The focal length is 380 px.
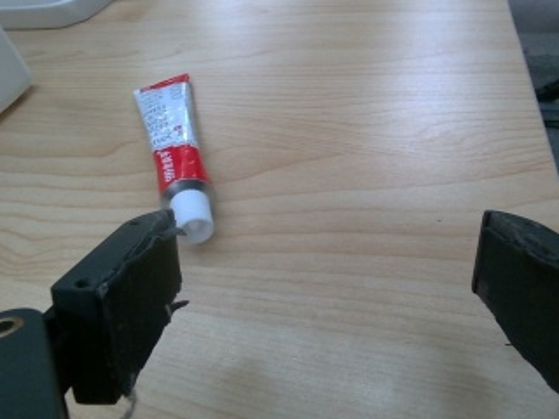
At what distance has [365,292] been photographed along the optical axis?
0.12 meters

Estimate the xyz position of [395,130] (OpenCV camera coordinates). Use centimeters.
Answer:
(5.5, -3.7, 17.6)

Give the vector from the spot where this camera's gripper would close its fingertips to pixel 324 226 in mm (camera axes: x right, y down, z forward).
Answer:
(3, 0, 33)

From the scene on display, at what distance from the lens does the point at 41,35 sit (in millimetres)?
319

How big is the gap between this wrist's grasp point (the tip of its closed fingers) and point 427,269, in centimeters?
4.1

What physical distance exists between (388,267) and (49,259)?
132 mm

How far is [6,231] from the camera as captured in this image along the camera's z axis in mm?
171

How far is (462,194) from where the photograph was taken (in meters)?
0.14

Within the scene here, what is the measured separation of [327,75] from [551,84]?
1.09 meters

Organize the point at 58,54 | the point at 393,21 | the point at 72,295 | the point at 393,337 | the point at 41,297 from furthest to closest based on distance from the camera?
the point at 58,54 → the point at 393,21 → the point at 41,297 → the point at 393,337 → the point at 72,295

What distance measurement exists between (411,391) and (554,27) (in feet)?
4.92

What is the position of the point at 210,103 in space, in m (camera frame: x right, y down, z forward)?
(-0.038, -0.059, 0.214)

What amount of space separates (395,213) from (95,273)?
108 millimetres

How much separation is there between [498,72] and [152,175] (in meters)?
0.18

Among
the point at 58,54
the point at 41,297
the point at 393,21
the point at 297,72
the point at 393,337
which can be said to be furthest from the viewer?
the point at 58,54

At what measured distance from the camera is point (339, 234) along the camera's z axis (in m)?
0.14

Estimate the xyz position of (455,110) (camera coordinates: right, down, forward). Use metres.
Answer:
(0.085, -0.048, 0.179)

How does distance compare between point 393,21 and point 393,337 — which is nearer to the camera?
point 393,337

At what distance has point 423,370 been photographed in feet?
0.35

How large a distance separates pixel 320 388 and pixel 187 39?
25.3 centimetres

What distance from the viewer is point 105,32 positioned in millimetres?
306

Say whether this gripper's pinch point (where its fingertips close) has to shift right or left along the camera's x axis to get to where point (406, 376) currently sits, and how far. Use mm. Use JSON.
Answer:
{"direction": "right", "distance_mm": 22}

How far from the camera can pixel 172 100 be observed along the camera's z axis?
19.7 centimetres

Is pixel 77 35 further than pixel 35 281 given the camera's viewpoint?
Yes

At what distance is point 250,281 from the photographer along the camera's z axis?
0.440 feet

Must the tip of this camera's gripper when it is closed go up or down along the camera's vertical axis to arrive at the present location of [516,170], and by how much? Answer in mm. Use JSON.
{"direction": "up", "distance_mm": 22}

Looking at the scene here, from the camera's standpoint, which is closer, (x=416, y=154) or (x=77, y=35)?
(x=416, y=154)
